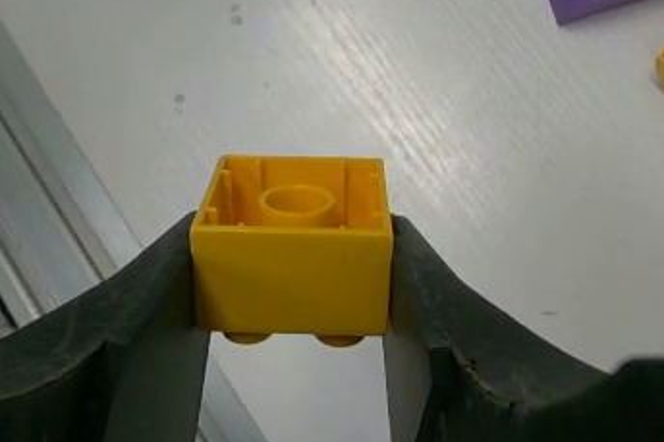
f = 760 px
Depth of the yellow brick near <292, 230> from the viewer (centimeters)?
12 centimeters
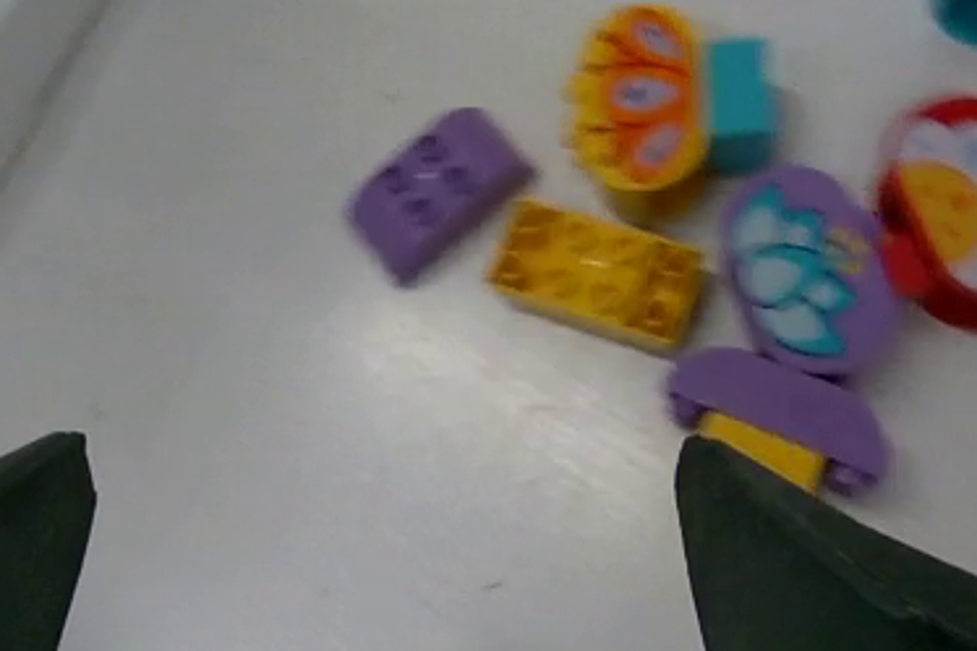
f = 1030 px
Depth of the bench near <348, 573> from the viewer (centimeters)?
34 centimeters
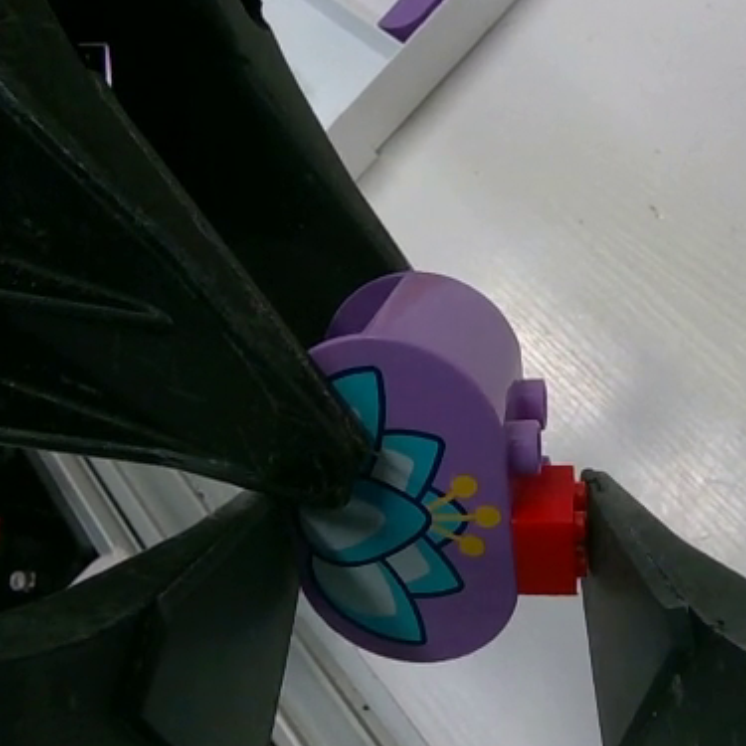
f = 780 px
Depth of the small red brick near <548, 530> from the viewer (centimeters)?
12 centimeters
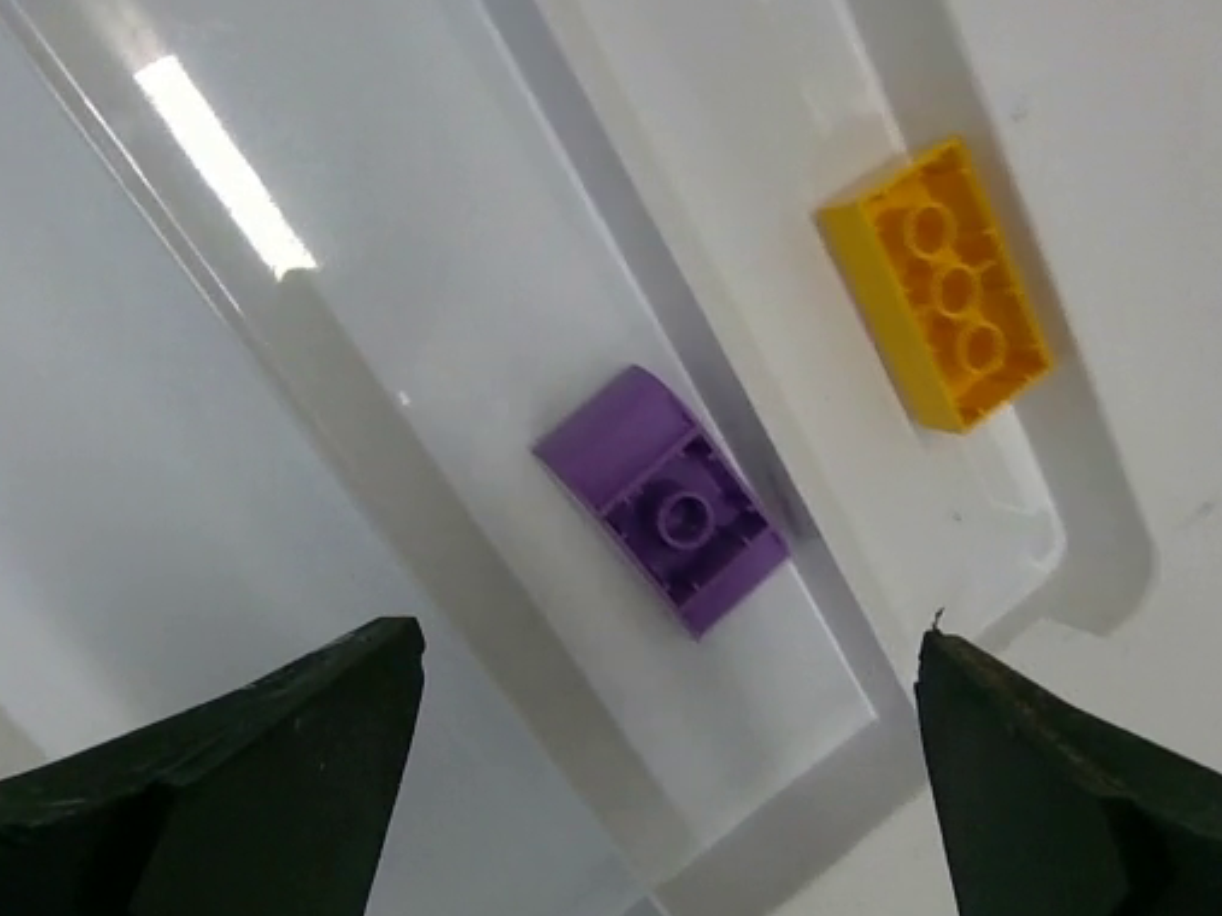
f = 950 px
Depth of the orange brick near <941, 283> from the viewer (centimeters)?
24 centimeters
